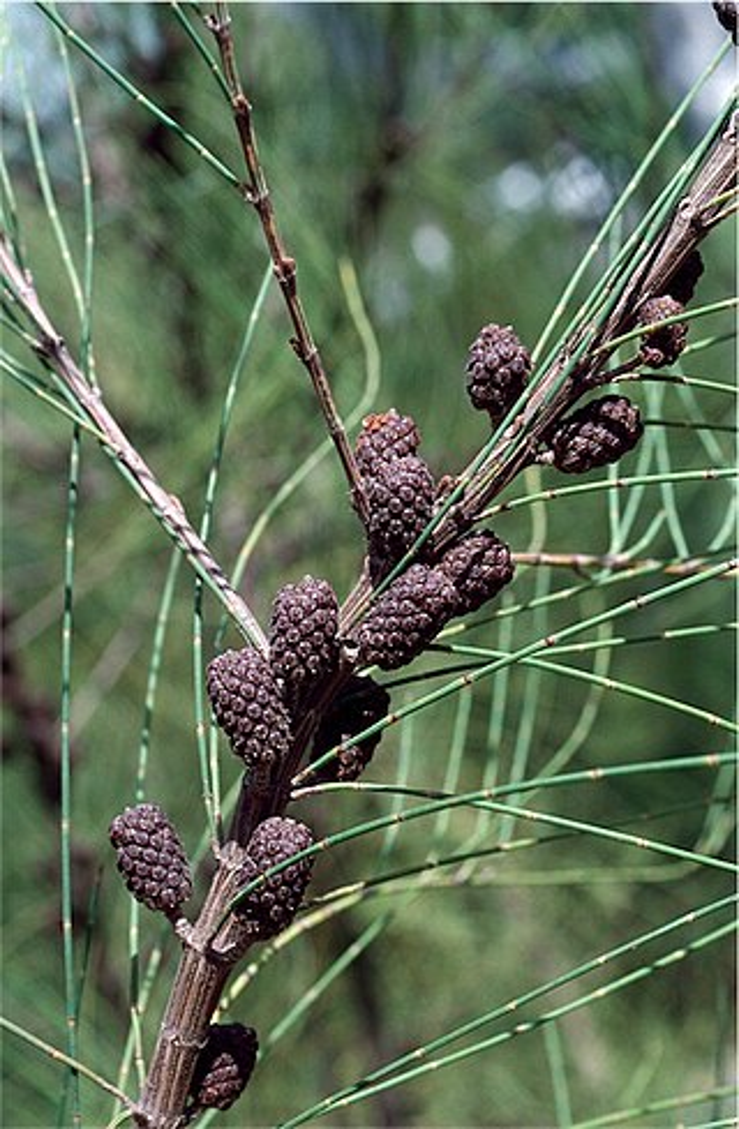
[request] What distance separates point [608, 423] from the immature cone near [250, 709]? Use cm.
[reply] 6.0 cm.
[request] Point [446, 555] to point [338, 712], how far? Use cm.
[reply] 2.6 cm.
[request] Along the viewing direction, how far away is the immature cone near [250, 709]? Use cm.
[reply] 28.1 cm.
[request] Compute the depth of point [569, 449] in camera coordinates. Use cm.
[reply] 28.9 cm.
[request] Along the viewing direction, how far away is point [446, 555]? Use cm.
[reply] 29.0 cm.
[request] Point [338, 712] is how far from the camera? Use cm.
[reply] 29.5 cm.
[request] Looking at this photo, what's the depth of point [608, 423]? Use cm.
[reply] 28.8 cm.
